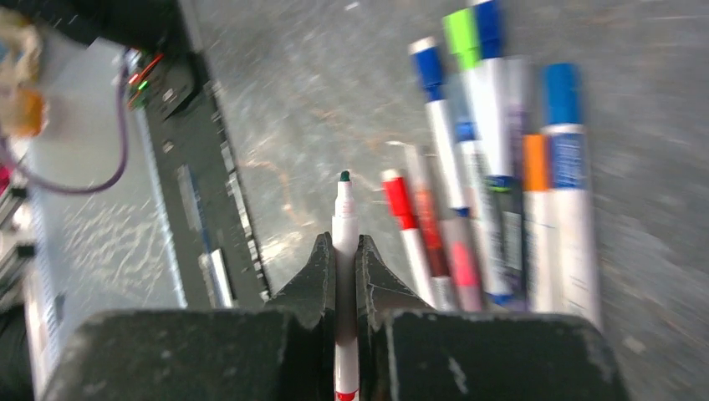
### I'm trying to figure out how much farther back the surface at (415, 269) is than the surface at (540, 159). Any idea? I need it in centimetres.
3.9 centimetres.

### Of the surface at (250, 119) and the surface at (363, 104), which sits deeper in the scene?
The surface at (250, 119).

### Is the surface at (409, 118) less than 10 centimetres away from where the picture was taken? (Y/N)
N.

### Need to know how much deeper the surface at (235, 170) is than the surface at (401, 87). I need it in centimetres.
9.1 centimetres.

